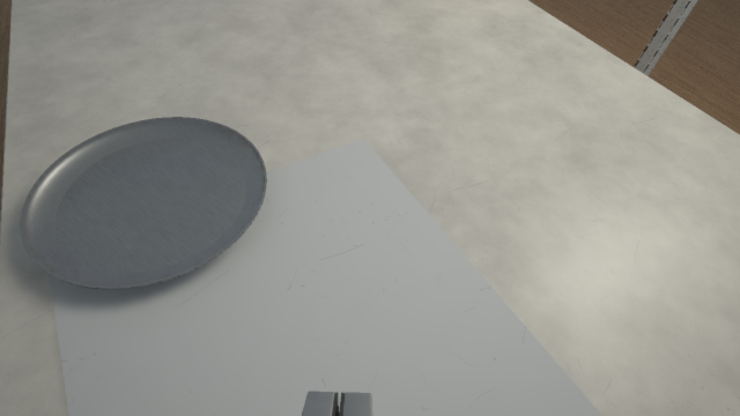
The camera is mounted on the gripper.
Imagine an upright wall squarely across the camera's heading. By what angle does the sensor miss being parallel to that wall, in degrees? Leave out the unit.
50
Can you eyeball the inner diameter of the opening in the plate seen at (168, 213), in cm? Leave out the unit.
19.3
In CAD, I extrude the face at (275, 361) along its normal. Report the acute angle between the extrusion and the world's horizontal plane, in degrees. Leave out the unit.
90
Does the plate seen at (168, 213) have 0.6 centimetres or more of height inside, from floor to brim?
yes
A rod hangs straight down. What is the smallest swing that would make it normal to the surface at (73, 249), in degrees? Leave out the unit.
1
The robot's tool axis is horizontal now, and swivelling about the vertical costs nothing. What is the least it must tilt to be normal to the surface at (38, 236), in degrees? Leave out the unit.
64
